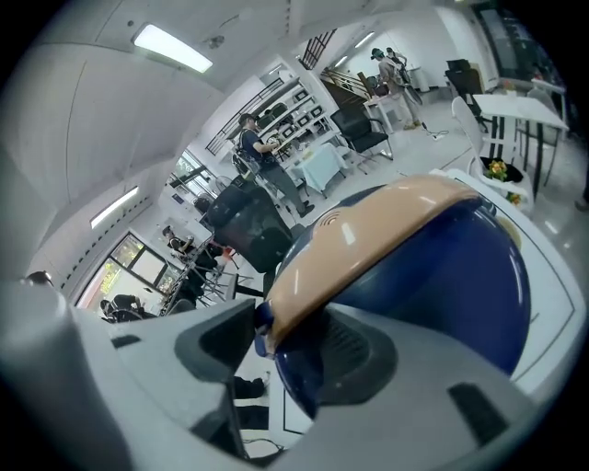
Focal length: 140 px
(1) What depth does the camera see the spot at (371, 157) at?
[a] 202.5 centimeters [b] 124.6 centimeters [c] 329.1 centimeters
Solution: a
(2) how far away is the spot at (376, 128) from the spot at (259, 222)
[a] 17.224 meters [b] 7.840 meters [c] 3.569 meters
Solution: c
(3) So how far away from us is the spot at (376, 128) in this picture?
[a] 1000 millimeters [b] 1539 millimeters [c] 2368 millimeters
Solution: c
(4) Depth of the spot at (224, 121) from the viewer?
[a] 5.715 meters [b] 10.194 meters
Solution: a
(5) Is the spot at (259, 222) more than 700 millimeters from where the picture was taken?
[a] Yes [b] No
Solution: a
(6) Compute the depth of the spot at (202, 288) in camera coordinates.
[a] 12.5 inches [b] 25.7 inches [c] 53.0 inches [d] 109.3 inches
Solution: c
